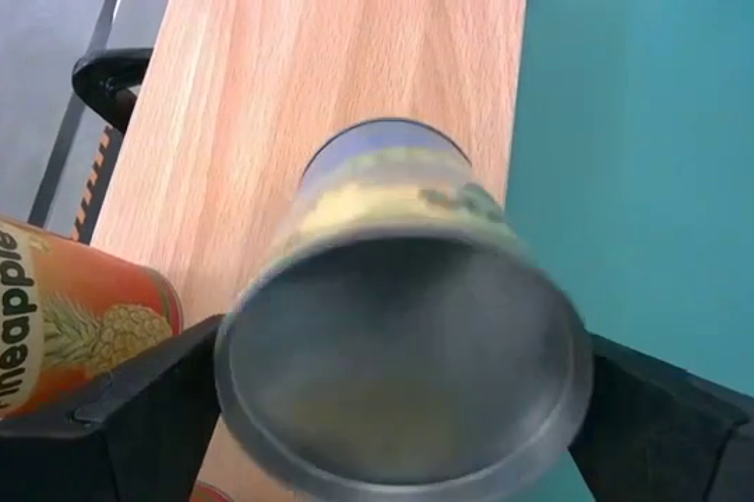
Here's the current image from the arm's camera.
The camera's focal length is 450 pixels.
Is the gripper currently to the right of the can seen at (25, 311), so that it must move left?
Yep.
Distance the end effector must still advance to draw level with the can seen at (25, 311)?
~19 mm.
